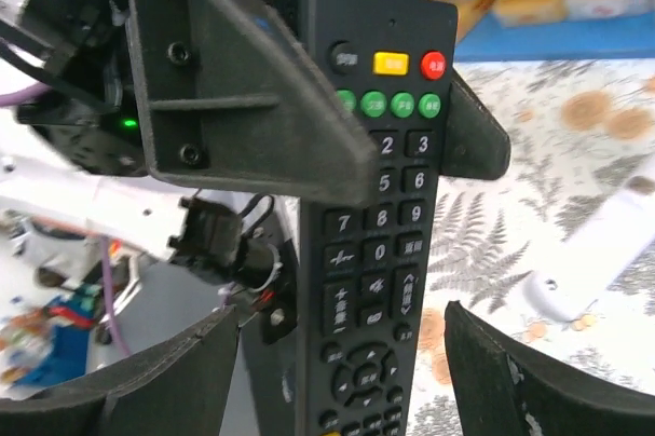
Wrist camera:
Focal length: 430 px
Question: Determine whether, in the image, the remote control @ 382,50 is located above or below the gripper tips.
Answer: The remote control @ 382,50 appears above the gripper tips in the image.

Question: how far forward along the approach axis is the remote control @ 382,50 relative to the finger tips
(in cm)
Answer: 3.5 cm ahead.

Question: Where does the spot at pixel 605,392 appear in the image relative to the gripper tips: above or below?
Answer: In the image, the spot at pixel 605,392 is below the gripper tips.

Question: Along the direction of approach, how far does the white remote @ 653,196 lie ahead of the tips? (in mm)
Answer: 140 mm or so.

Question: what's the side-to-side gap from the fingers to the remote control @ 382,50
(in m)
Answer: 0.011 m to the right, approximately.

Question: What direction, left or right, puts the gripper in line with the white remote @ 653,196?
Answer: Should be right.

